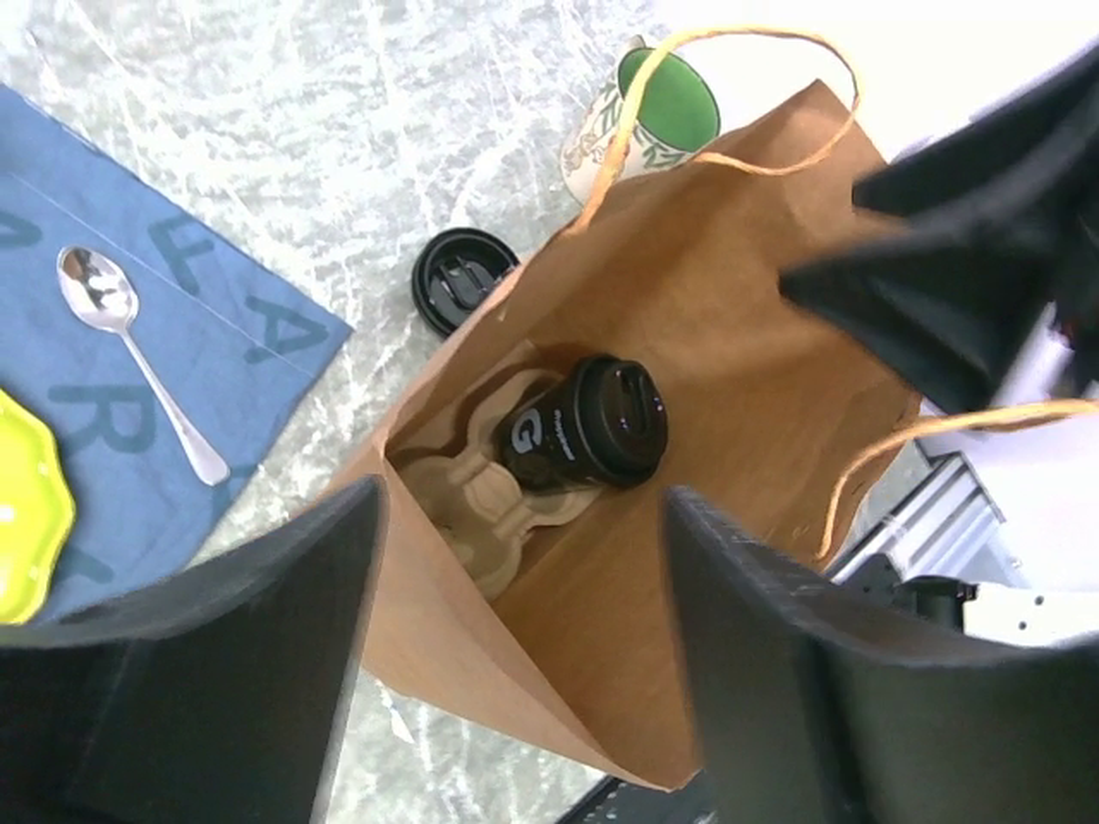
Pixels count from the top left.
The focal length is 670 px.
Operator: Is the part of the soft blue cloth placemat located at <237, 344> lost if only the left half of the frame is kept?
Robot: no
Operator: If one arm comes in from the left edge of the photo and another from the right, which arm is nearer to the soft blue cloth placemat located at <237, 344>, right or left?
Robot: left
